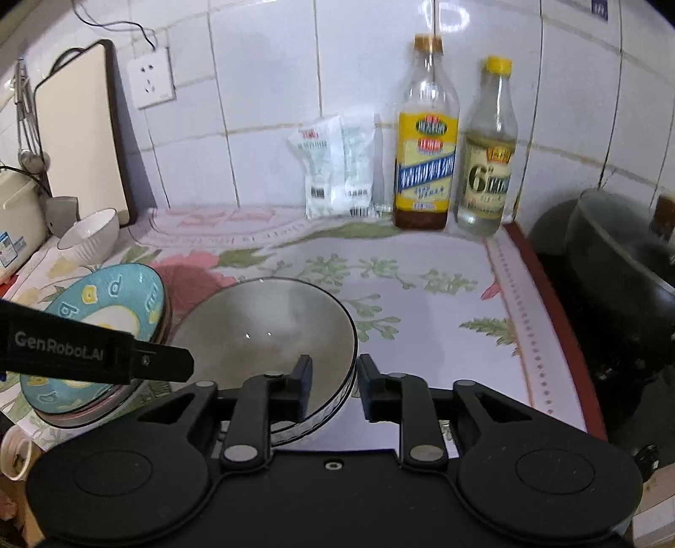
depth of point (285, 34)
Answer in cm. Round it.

Approximately 31 cm

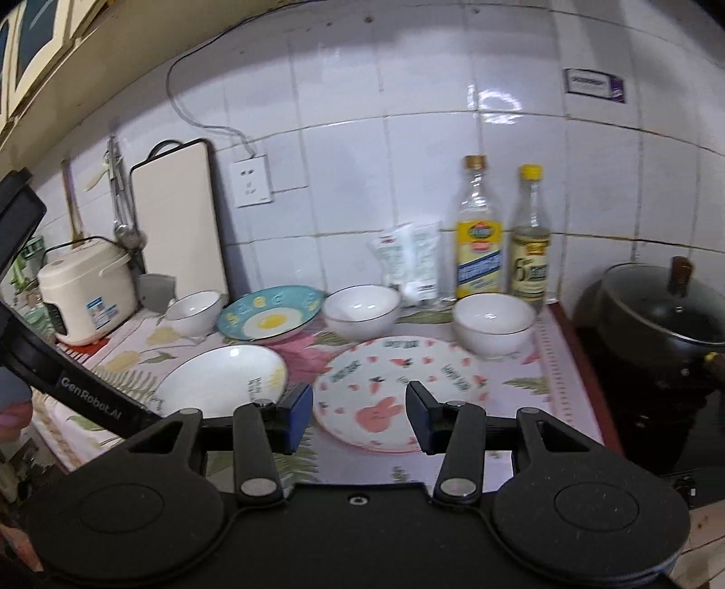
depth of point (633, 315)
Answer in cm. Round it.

Approximately 30 cm

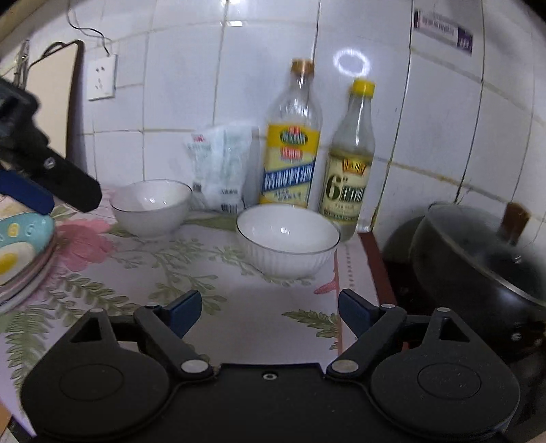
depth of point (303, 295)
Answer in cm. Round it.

Approximately 27 cm

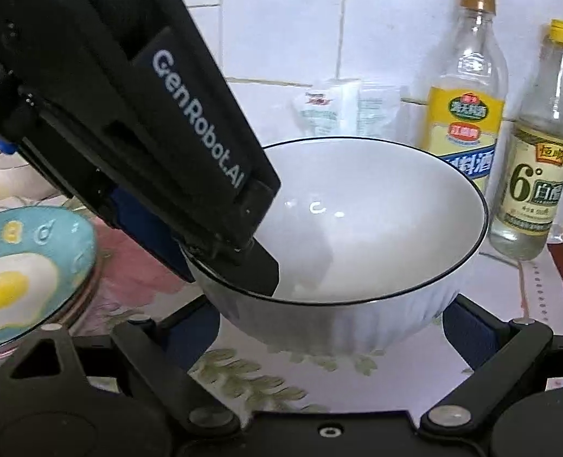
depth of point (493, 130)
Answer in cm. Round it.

Approximately 33 cm

